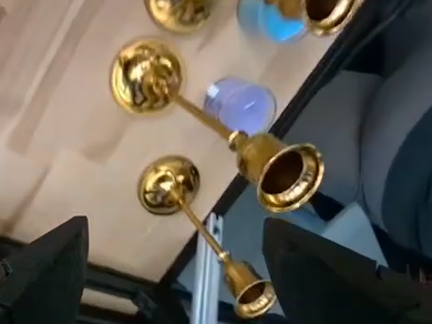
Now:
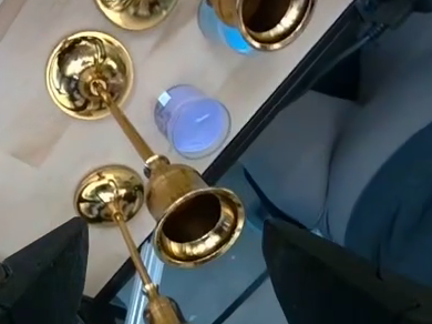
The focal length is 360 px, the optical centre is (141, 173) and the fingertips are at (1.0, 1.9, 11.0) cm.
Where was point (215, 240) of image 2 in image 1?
[302, 187]
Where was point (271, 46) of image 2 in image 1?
[331, 30]
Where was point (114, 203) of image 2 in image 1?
[175, 189]
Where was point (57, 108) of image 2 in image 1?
[121, 109]
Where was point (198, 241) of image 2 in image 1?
[288, 191]
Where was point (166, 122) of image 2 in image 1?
[218, 112]
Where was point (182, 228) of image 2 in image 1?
[276, 181]
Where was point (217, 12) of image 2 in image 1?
[277, 9]
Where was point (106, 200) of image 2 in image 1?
[167, 188]
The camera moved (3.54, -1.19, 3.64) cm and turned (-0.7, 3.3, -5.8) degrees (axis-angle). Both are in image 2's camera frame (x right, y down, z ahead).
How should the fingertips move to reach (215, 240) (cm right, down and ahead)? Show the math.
In image 1: (302, 187)
Lens distortion: small
Without the rotation = (302, 187) rotated by (0.7, -3.3, 5.8) degrees = (276, 197)
Parallax in x = 276 - 215 = 61 px
Pixels from centre = 276 - 141 = 135 px
Depth = (focal length × move right - pixels from centre × move ahead) / parallax = (360 × 3.54 - 135 × 3.64) / 61 = (1274.4 - 491.4) / 61 = 783 / 61 = 12.8 cm
Right of the camera = (x - centre x) × depth / focal length = (215 - 141) × 12.8 / 360 = 2.6 cm
Down from the camera = (y - centre y) × depth / focal length = (240 - 173) × 12.8 / 360 = 2.4 cm
Offset = (right, down, depth) - fingertips = (2.6, 2.4, 12.8) - (1.0, 1.9, 11.0) = (1.6, 0.5, 1.8) cm
If I closed now, would that point be between the fingertips? no
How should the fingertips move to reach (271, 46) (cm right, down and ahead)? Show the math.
In image 1: (331, 30)
Lens distortion: small
Without the rotation = (331, 30) rotated by (0.7, -3.3, 5.8) degrees = (319, 48)
Parallax in x = 319 - 271 = 48 px
Pixels from centre = 319 - 141 = 178 px
Depth = (focal length × move right - pixels from centre × move ahead) / parallax = (360 × 3.54 - 178 × 3.64) / 48 = (1274.4 - 647.92) / 48 = 626.48 / 48 = 13.1 cm
Right of the camera = (x - centre x) × depth / focal length = (271 - 141) × 13.1 / 360 = 4.7 cm
Down from the camera = (y - centre y) × depth / focal length = (46 - 173) × 13.1 / 360 = -4.6 cm
Offset = (right, down, depth) - fingertips = (4.7, -4.6, 13.1) - (1.0, 1.9, 11.0) = (3.7, -6.5, 2.1) cm
If I closed now, would that point be between the fingertips? no
